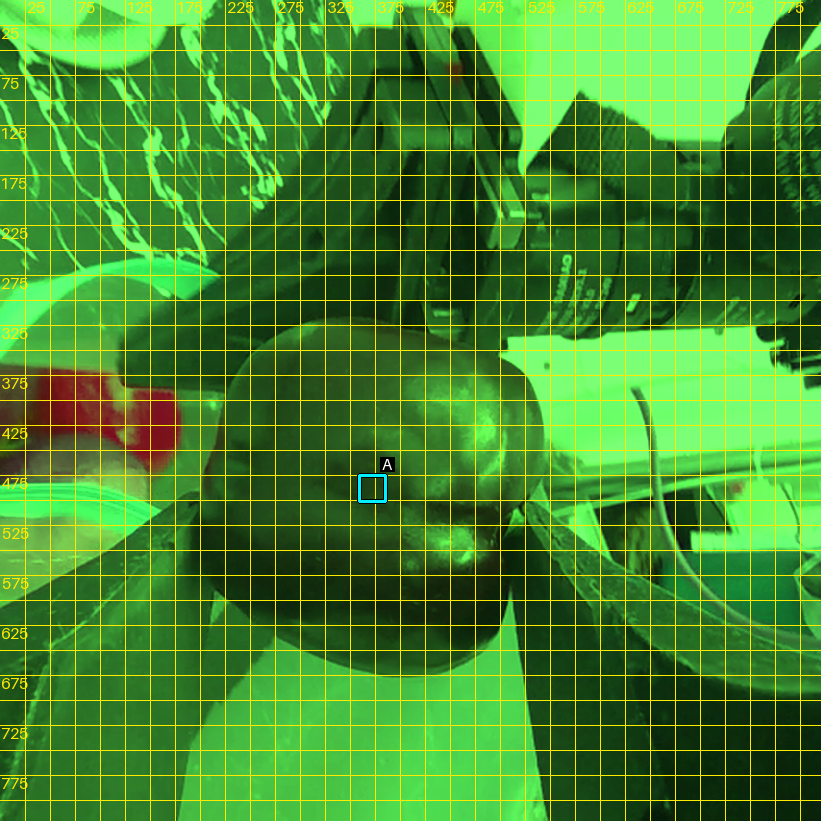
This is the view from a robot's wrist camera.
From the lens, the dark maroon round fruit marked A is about 4.7 inches away.
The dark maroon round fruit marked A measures 2.1 inches across.
